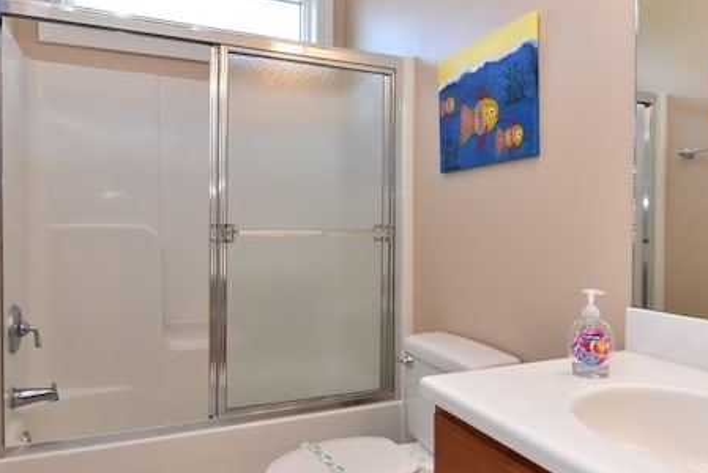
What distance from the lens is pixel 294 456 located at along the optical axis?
1.52 m

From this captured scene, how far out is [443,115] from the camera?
1.90 metres

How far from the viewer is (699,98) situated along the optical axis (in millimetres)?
1045

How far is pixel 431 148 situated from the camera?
202cm

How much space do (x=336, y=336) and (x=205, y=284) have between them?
0.82 meters

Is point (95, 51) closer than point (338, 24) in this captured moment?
Yes

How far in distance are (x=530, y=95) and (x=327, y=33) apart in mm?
1706

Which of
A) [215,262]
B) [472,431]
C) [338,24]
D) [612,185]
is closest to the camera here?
[472,431]

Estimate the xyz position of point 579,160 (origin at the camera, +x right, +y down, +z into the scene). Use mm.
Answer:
(601, -204, 1297)

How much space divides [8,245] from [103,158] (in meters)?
0.80

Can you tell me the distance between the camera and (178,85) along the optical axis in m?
2.56

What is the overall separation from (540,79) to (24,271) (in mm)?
2118

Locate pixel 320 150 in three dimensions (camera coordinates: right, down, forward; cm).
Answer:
(-14, -38, 217)

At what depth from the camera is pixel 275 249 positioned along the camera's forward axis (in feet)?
6.91

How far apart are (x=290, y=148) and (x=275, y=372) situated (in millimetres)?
953

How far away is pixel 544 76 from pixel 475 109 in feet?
1.04

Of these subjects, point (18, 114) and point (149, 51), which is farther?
point (149, 51)

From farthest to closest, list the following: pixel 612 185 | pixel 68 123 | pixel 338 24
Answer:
1. pixel 338 24
2. pixel 68 123
3. pixel 612 185

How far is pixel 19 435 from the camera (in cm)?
175

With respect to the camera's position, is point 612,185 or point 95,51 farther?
point 95,51

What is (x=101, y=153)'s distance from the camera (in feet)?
8.05

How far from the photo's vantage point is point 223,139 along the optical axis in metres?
1.98

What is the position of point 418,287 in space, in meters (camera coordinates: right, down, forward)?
(0.28, 0.22, 2.14)
